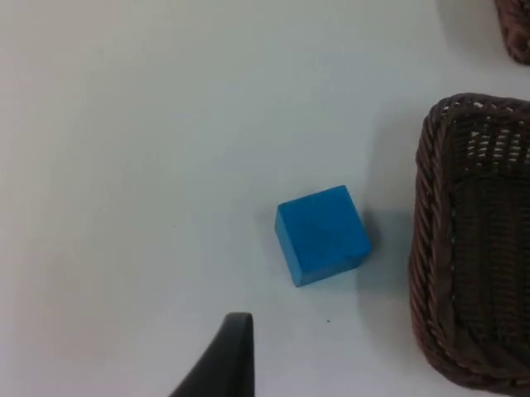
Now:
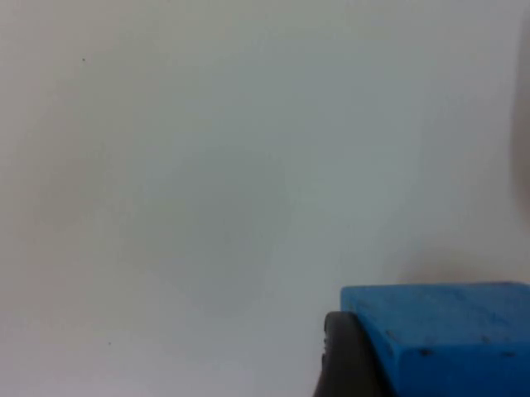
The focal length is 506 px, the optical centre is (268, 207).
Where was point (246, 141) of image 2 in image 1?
[230, 68]
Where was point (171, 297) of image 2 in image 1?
[208, 186]
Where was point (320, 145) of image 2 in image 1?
[287, 54]
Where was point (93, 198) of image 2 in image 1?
[134, 137]
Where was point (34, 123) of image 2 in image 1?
[78, 100]
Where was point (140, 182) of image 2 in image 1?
[162, 118]
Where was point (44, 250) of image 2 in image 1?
[112, 179]
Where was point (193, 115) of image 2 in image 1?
[186, 62]
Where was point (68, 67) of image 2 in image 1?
[89, 57]
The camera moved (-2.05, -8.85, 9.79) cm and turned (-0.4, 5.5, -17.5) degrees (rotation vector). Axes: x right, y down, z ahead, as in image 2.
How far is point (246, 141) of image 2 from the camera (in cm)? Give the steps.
Same point in image 1: (230, 68)
Lens distortion: small
Corrected for the turn = (230, 68) rotated by (0.4, -5.5, 17.5) degrees = (226, 51)
Parallax in y = 51 - 141 = -90 px
Pixels from centre = 51 - 207 = -156 px
Depth = (focal length * move down - pixels from centre * move ahead) / parallax = (506 * (-8.85) - (-156) * 9.79) / (-90) = (-4478.1 - (-1527.24)) / (-90) = -2950.86 / (-90) = 32.8 cm
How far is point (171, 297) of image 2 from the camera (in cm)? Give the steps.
Same point in image 1: (208, 186)
Lens distortion: small
Corrected for the turn = (208, 186) rotated by (0.4, -5.5, 17.5) degrees = (169, 157)
Parallax in y = 157 - 297 = -140 px
Pixels from centre = 157 - 207 = -50 px
Depth = (focal length * move down - pixels from centre * move ahead) / parallax = (506 * (-8.85) - (-50) * 9.79) / (-140) = (-4478.1 - (-489.5)) / (-140) = -3988.6 / (-140) = 28.5 cm
